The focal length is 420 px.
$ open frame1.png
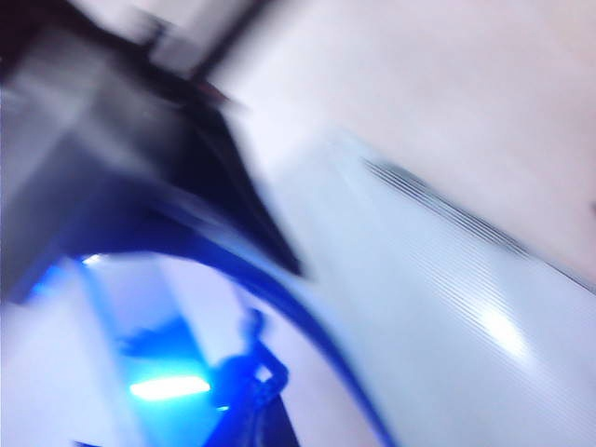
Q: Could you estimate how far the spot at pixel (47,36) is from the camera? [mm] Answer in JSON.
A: {"value_mm": 132}
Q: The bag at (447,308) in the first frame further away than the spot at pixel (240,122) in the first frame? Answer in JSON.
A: {"value": false}
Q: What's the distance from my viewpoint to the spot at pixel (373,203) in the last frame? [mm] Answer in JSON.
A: {"value_mm": 354}
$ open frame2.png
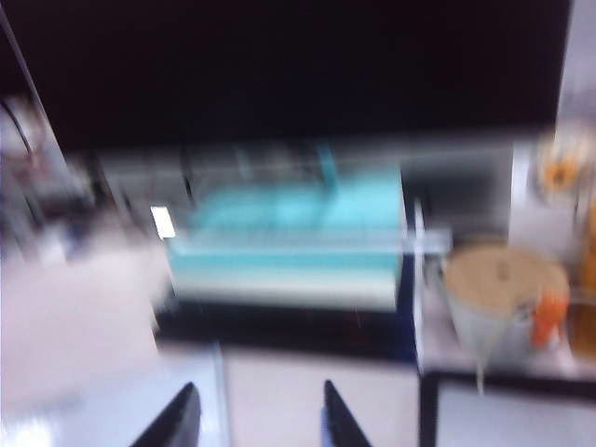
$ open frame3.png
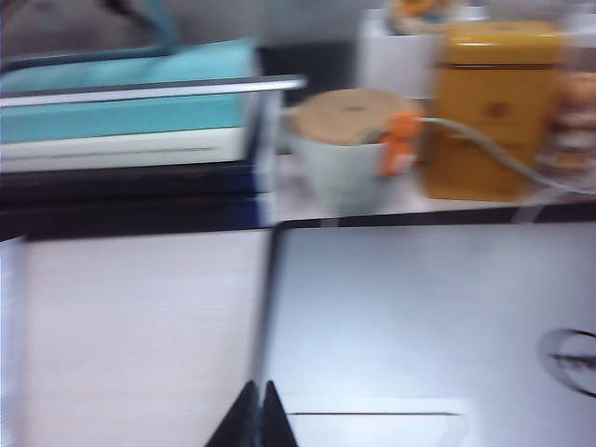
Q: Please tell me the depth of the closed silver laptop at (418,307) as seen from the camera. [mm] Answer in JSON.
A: {"value_mm": 242}
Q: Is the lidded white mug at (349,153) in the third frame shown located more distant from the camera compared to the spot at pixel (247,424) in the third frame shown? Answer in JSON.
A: {"value": true}
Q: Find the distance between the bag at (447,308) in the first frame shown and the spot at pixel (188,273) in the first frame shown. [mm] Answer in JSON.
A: {"value_mm": 214}
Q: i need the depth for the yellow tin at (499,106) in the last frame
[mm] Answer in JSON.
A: {"value_mm": 318}
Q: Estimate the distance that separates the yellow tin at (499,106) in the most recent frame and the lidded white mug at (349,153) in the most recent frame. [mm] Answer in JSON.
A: {"value_mm": 118}
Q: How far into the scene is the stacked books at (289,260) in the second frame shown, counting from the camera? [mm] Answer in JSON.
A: {"value_mm": 443}
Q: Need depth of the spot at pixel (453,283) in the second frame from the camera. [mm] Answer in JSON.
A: {"value_mm": 394}
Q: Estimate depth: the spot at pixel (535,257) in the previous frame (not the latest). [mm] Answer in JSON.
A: {"value_mm": 395}
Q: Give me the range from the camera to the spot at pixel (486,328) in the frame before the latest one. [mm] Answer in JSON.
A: {"value_mm": 365}
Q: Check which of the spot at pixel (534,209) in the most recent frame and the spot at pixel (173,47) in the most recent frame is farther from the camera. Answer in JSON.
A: {"value": "spot at pixel (173,47) in the most recent frame"}
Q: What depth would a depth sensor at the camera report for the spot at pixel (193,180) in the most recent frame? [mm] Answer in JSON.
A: {"value_mm": 345}
